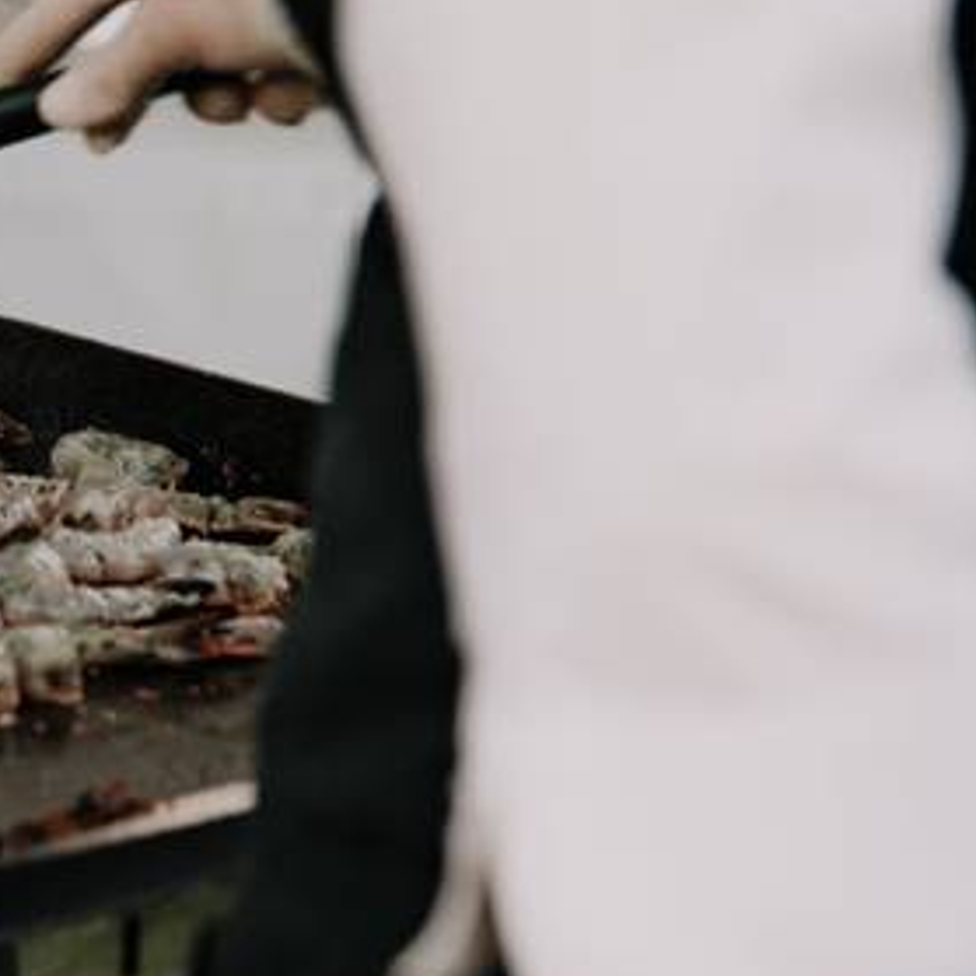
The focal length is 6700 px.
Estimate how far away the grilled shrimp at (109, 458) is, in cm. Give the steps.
Edge pixels: (48, 456), (187, 465)
True span ≈ 5.1 cm
Span in the image = √((187 − 48)² + (465 − 456)²) = 139 px
Depth = focal length × true span ÷ span in the image = 6700 × 5.1 ÷ 139 = 245.8 cm
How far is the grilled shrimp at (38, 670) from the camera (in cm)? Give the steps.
Edge pixels: (43, 623), (43, 705)
True span ≈ 2.7 cm
Span in the image = 705 − 623 = 82 px
Depth = focal length × true span ÷ span in the image = 6700 × 2.7 ÷ 82 = 220.6 cm
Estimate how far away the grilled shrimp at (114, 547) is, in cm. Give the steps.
Edge pixels: (48, 550), (184, 534)
True span ≈ 4.8 cm
Span in the image = √((184 − 48)² + (550 − 534)²) = 137 px
Depth = focal length × true span ÷ span in the image = 6700 × 4.8 ÷ 137 = 234.7 cm
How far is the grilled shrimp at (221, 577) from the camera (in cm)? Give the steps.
Edge pixels: (160, 564), (295, 585)
True span ≈ 4.7 cm
Span in the image = √((295 − 160)² + (585 − 564)²) = 137 px
Depth = focal length × true span ÷ span in the image = 6700 × 4.7 ÷ 137 = 229.9 cm
